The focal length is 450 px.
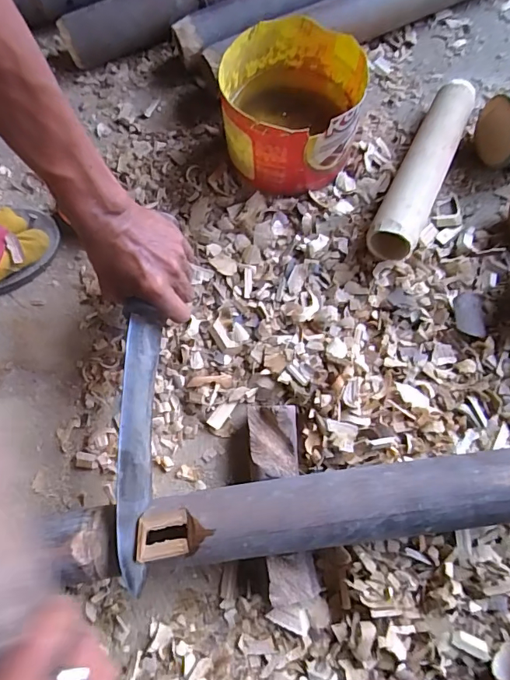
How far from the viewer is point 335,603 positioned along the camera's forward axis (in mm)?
398

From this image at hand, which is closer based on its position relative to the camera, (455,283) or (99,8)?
(455,283)

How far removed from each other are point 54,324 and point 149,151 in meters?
0.23

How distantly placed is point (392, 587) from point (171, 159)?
491 mm

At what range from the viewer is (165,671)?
38.4cm

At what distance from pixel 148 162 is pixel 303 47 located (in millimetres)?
209

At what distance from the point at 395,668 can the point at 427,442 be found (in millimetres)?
187

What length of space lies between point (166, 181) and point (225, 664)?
48.4 cm

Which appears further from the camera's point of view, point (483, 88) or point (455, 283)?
point (483, 88)

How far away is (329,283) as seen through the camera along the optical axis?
47.5 cm

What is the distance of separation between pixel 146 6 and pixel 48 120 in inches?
13.34

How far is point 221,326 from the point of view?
1.507 ft

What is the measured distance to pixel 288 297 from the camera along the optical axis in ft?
1.55

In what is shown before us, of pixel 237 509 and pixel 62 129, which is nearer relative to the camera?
pixel 62 129

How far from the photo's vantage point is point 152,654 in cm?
38.7

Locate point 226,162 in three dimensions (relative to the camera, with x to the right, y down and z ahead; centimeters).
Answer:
(-3.3, -20.7, 52.7)

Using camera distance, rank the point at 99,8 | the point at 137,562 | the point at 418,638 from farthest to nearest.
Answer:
the point at 99,8 → the point at 418,638 → the point at 137,562

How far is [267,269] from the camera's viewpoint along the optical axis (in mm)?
483

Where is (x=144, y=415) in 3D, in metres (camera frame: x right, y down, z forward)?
(-0.093, 0.064, 0.381)

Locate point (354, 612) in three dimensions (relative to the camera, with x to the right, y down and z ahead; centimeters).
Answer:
(8.4, 23.0, 38.3)

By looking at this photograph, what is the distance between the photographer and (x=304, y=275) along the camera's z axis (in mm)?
477

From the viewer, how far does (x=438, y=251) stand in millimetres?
480

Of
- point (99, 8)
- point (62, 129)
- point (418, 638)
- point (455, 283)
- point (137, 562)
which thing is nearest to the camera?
point (62, 129)
